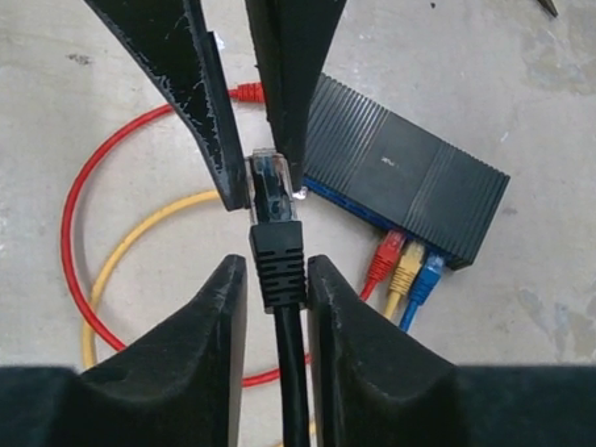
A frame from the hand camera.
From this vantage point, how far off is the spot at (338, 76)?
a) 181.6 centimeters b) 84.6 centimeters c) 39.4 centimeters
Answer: c
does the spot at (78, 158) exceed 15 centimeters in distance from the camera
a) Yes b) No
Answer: a
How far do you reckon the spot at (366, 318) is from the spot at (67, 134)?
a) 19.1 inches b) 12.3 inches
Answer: b
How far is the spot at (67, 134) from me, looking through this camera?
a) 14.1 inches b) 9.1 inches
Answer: a
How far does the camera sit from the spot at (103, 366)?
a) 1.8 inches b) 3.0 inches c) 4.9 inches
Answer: b
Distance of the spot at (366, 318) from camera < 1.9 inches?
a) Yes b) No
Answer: b
